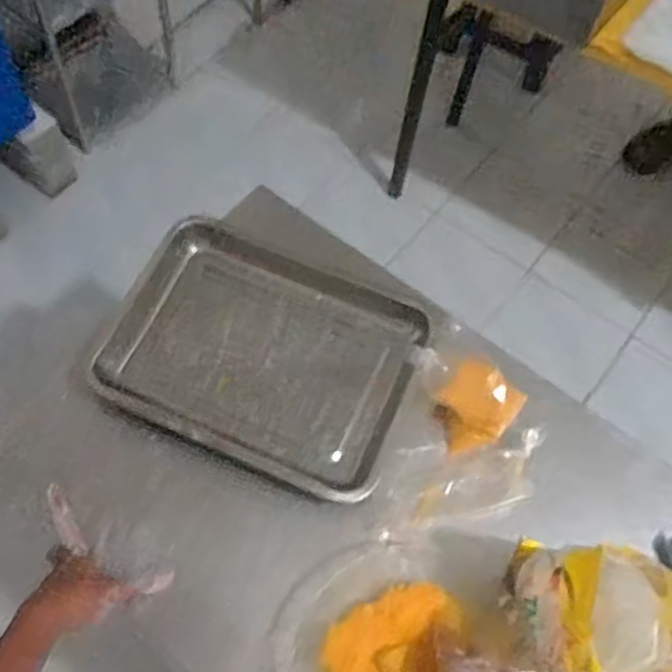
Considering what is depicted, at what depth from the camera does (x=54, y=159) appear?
185.4cm

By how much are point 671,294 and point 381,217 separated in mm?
915

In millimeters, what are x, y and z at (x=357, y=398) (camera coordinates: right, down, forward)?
(22, 72, 778)

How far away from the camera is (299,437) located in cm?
75.7

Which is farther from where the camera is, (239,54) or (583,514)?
(239,54)

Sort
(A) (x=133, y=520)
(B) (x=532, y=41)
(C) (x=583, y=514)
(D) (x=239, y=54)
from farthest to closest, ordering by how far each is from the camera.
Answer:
(D) (x=239, y=54) > (B) (x=532, y=41) > (C) (x=583, y=514) > (A) (x=133, y=520)

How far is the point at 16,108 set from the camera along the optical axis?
170.6 centimetres

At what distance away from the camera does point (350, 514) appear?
2.338ft

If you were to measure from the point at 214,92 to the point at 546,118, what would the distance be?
115.1 centimetres

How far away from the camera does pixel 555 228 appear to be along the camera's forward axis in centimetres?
226.0

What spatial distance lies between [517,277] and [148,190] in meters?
1.33

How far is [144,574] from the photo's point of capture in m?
0.65

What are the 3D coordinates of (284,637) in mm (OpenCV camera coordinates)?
(-51, 294, 650)

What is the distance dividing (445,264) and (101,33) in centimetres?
127.3

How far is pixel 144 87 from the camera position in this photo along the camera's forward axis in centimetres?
226.6

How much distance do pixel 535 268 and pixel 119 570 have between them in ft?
5.02

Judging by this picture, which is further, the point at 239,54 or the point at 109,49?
the point at 239,54

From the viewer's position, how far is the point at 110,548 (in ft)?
2.22

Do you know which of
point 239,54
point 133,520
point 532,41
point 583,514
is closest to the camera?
point 133,520

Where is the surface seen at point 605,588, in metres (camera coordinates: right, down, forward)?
(0.246, 0.233, 0.644)

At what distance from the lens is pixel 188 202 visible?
2.53 metres

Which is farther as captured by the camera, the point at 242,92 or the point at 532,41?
the point at 242,92

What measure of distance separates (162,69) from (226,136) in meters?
0.36
